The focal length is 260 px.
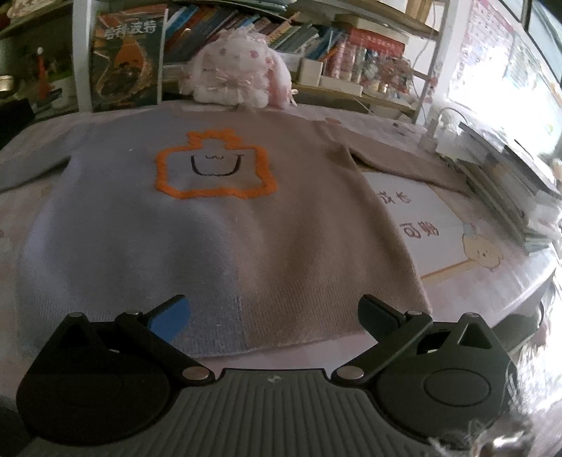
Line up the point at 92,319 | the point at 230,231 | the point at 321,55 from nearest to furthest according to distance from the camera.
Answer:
1. the point at 92,319
2. the point at 230,231
3. the point at 321,55

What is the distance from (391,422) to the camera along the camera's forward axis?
3.8cm

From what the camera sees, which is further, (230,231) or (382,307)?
(230,231)

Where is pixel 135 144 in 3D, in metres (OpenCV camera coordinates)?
(-0.186, -0.123, 0.311)

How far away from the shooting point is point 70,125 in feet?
1.26

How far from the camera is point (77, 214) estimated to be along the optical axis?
213 millimetres

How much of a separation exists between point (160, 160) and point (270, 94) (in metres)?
0.31

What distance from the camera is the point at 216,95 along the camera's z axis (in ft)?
1.53

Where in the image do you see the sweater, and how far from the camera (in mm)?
(218, 225), 225 mm

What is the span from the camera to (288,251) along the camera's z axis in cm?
21.7

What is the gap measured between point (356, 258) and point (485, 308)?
0.17 metres

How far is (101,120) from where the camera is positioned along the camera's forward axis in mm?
404

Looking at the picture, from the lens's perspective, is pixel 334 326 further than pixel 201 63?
No

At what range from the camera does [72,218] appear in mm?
208

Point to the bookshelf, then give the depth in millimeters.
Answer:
(316,31), 530 millimeters

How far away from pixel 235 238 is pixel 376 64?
689 millimetres

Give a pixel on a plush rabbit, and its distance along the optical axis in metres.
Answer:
(239, 77), 0.447 metres

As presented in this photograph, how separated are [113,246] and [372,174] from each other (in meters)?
0.34

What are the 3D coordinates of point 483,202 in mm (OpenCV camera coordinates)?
(417, -61, 388)

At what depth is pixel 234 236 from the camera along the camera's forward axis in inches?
8.63
